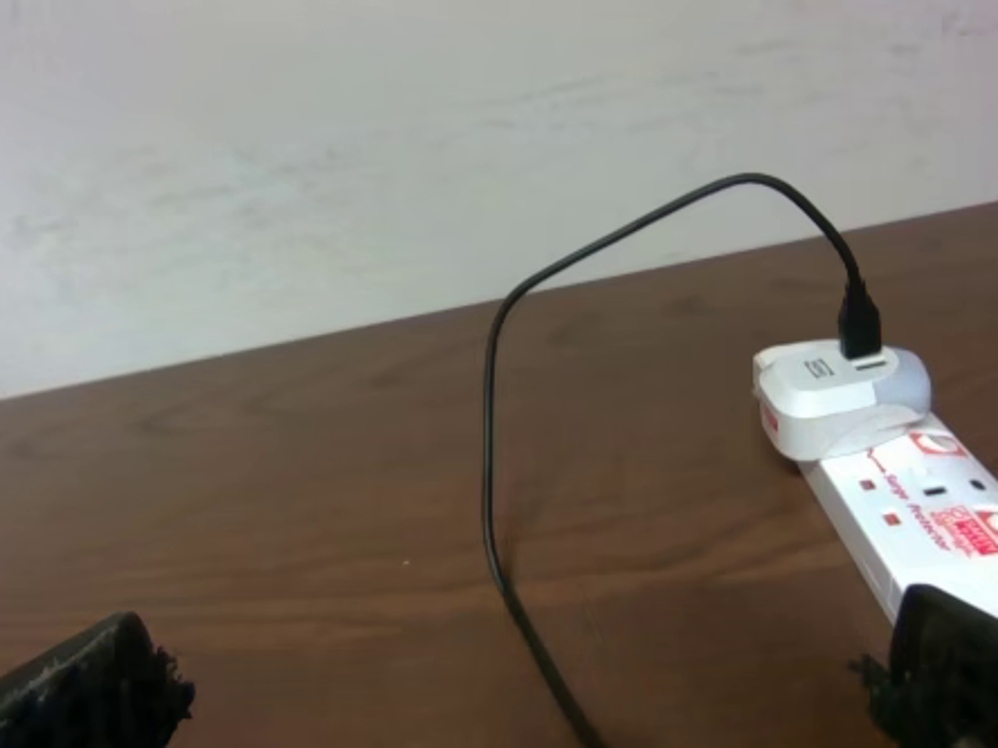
Input: In image terms, is the strip located at x=949, y=528 left of the end effector?
Output: No
Input: find the forward offset of the adapter located at x=830, y=394 from the fingertips along the tool axis
Reply in plain English.
Output: Still 21.8 cm.
Input: How far do the fingertips need to slide left or right to match up with the adapter located at x=830, y=394? Reply in plain English.
Output: About 14.1 cm right, I think.
